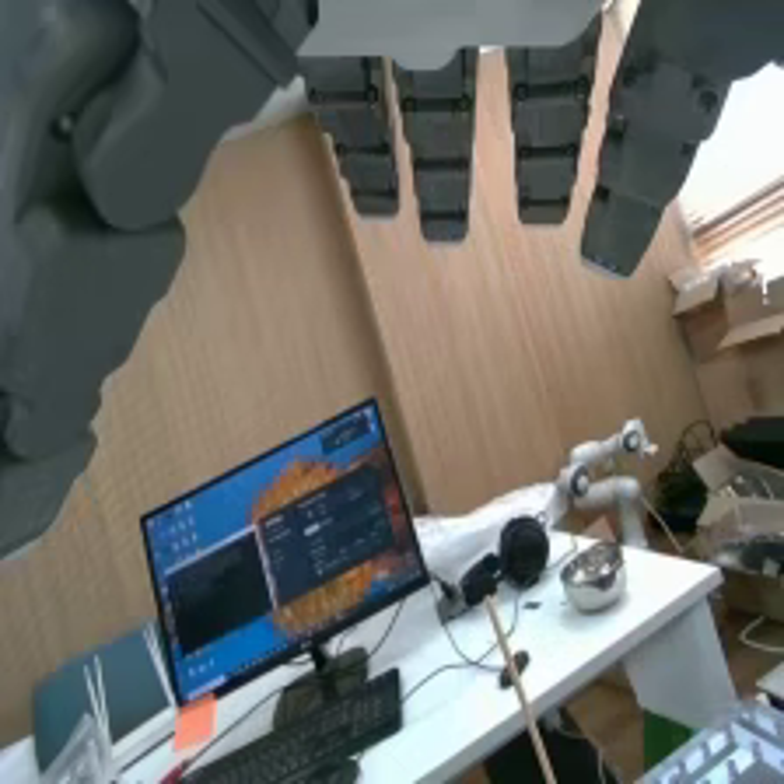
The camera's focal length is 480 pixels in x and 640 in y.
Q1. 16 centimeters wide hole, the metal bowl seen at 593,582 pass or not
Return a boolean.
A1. true

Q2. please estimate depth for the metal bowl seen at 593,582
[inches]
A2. 31.3 inches

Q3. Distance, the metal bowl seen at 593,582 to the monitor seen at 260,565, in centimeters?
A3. 65.5 centimeters

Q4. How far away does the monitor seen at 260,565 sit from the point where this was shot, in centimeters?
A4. 101.5 centimeters

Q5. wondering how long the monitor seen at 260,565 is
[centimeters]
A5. 53.2 centimeters

